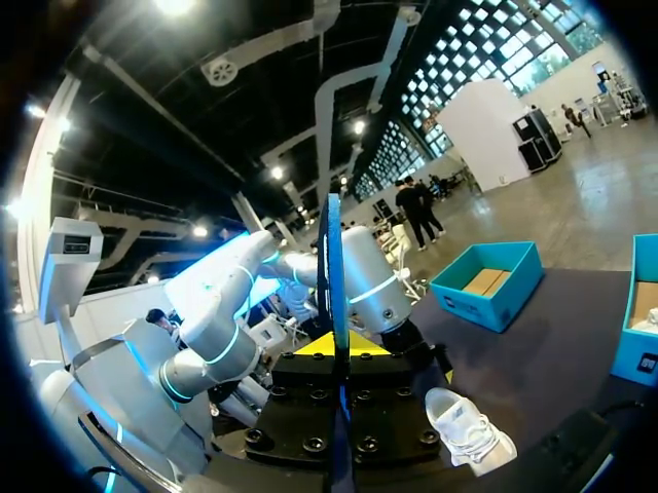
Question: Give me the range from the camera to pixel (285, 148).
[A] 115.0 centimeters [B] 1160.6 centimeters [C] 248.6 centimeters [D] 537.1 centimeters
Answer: D

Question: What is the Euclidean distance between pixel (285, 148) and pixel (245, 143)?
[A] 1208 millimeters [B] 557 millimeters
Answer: A

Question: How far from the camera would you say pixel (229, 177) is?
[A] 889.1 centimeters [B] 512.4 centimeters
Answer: B

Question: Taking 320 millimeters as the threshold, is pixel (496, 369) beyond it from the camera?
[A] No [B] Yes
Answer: B

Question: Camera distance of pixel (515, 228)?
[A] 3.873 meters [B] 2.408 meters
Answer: B

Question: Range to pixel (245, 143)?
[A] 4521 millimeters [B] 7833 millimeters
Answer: A

